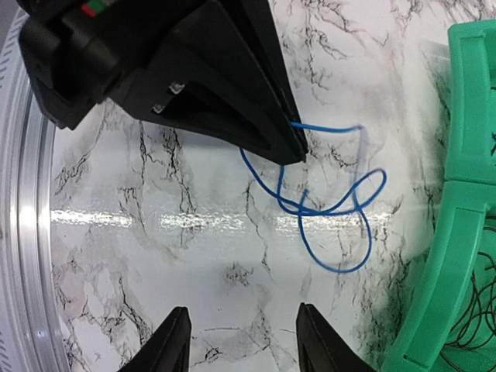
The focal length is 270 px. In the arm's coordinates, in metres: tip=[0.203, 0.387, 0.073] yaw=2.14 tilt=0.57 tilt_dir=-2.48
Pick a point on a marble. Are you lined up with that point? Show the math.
Marble: at (164, 224)
Where the gripper would land: (249, 280)
Offset right in the image ~ -0.053 m
Offset up in the image ~ 0.035 m
Image right, in the arm's axes = (cos(yaw), sin(yaw)) = (cos(2.14), sin(2.14)) = (-0.539, 0.842)
Image up, in the arm's axes = (-sin(yaw), cos(yaw)) = (-0.842, -0.539)
Move = offset right * image right + offset up * image up = -0.053 * (-0.539, 0.842) + 0.035 * (-0.842, -0.539) = (-0.001, -0.063) m
New position = tip + move = (0.203, 0.387) + (-0.001, -0.063) = (0.202, 0.324) m
Length of the move = sqrt((-0.001)**2 + (-0.063)**2) = 0.063 m
Lined up (within 0.02 m)? 0.063 >= 0.02, so no
